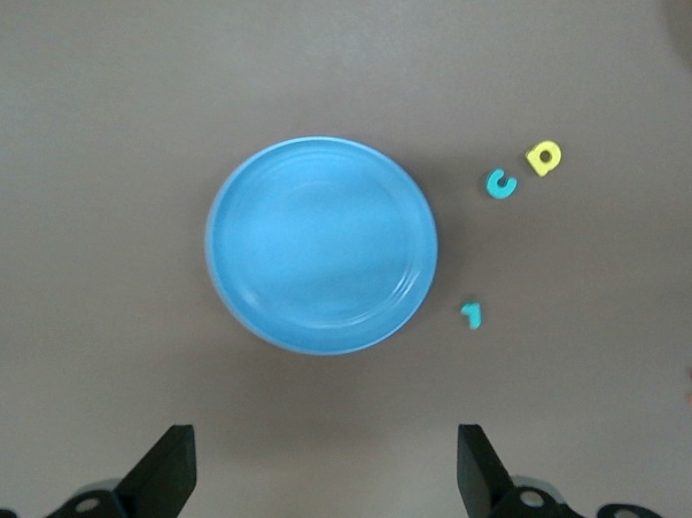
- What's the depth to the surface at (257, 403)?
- 46.4 centimeters.
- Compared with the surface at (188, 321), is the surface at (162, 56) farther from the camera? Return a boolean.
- False
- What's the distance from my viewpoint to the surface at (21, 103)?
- 37.2 centimeters.
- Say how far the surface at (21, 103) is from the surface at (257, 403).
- 34.3 centimeters.
